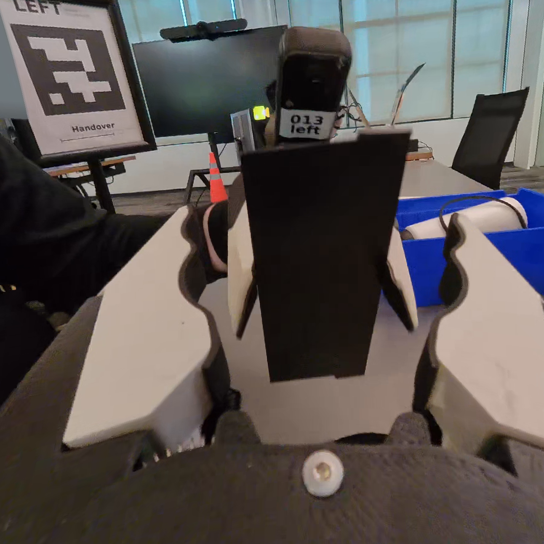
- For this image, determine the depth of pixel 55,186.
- Around 0.423 metres
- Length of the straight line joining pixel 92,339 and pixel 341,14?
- Around 5.545 metres
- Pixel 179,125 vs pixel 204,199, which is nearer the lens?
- Pixel 179,125
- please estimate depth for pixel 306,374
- Around 0.242 metres
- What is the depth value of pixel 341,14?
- Around 4.225 metres
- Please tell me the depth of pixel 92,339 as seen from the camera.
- Around 0.083 metres
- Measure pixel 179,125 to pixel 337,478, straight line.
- Around 4.321 metres
